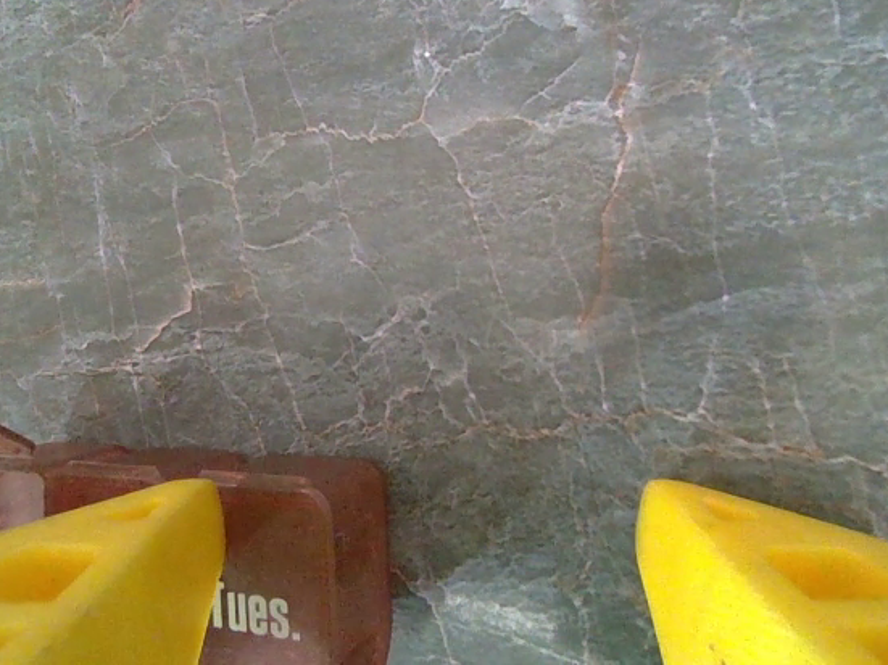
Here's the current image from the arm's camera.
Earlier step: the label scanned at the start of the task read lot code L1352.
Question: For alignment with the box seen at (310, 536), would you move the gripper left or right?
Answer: The box seen at (310, 536) is positioned to the gripper's left.

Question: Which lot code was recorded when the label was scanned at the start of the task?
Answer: Lot code L1352

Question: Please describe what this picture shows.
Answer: The picture shows two yellow gripper fingers above a grey-green, veined stone-like surface, with a translucent reddish-brown container marked "Tues." partly visible at the lower left.

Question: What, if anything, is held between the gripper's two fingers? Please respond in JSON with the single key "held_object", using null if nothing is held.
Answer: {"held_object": null}

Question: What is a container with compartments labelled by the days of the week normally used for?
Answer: It is normally used to organise pills or other medication by day.

